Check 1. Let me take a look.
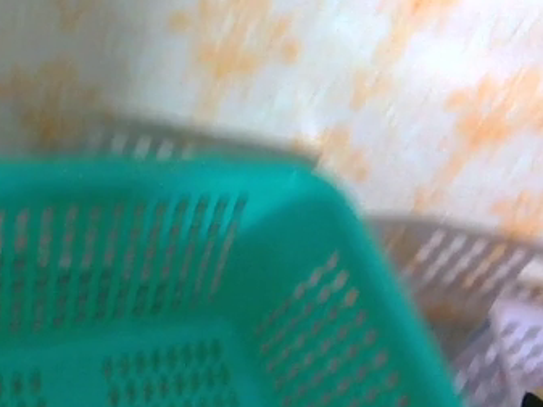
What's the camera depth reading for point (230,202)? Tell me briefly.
Its depth is about 30.9 centimeters.
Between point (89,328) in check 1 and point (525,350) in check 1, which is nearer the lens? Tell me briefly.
Looks like point (89,328) in check 1.
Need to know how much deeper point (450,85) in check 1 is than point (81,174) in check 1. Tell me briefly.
Roughly 4.6 centimeters.
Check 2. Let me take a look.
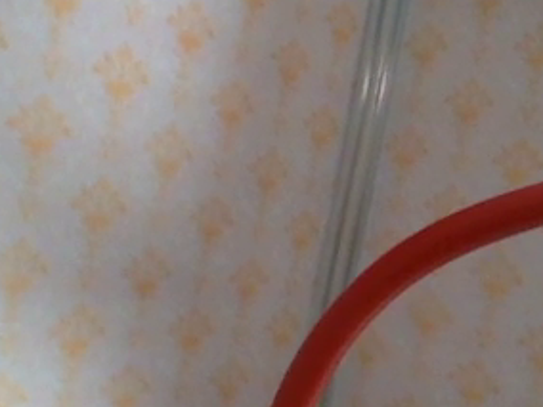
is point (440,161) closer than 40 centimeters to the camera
no
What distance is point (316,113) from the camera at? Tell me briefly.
88.9 centimeters.
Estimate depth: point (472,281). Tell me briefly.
Maybe 83.2 centimeters.
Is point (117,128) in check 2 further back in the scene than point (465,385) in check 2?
no
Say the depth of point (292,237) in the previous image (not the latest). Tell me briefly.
About 32.6 centimeters.
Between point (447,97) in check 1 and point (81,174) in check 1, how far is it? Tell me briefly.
My estimate is 18.0 centimeters.
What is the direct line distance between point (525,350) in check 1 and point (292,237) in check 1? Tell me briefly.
16.0 centimeters or so.
